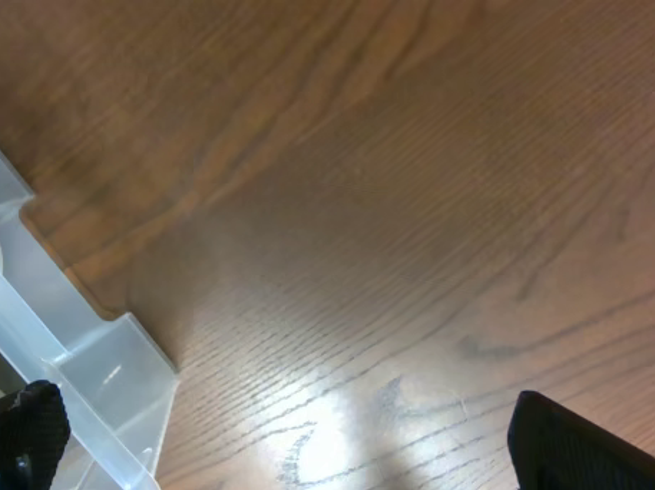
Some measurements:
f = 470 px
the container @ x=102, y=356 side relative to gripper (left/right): left
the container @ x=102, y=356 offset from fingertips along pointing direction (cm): 16.3
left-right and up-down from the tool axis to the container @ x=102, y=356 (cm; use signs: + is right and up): (-11.2, -10.5)
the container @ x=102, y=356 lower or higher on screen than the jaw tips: higher
